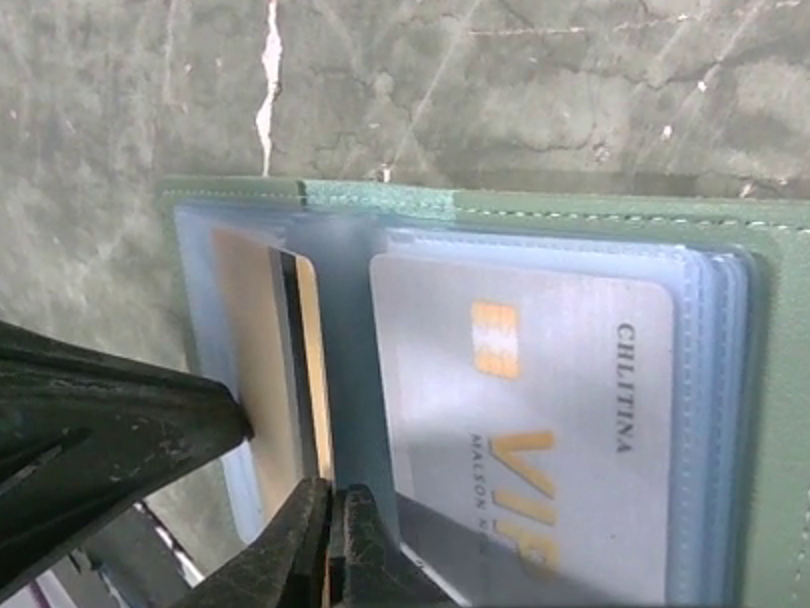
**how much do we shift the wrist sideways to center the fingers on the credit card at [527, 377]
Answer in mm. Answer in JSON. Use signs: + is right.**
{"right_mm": 26}

